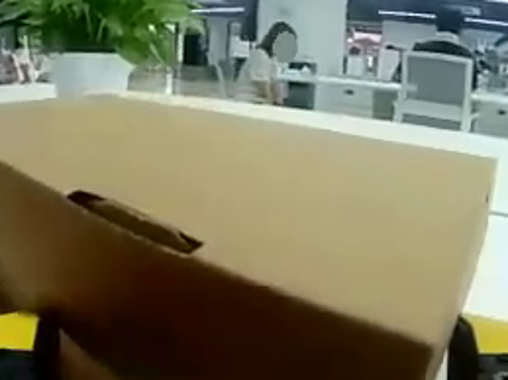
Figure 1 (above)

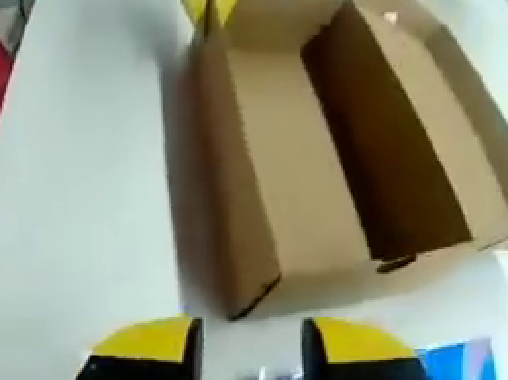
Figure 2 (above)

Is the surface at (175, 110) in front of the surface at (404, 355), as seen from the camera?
No

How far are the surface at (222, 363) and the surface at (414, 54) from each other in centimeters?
The distance separating the surface at (222, 363) and the surface at (414, 54) is roughly 38.5 cm.

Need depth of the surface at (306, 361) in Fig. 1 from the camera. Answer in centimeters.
Looking through the camera, the surface at (306, 361) in Fig. 1 is about 6.8 cm away.

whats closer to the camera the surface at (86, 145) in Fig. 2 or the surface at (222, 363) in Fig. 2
Out of the surface at (86, 145) in Fig. 2 and the surface at (222, 363) in Fig. 2, closest to the camera is the surface at (222, 363) in Fig. 2.

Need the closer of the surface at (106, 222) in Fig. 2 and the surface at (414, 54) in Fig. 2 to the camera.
For the surface at (106, 222) in Fig. 2 versus the surface at (414, 54) in Fig. 2, closer to the camera is the surface at (106, 222) in Fig. 2.

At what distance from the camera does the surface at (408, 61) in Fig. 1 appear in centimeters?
Along the camera's viewing axis, the surface at (408, 61) in Fig. 1 is 225.0 cm out.

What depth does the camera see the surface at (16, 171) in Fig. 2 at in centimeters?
The z-distance from the camera to the surface at (16, 171) in Fig. 2 is 27.7 cm.

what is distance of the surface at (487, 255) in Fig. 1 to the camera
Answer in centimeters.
Along the camera's viewing axis, the surface at (487, 255) in Fig. 1 is 28.5 cm out.

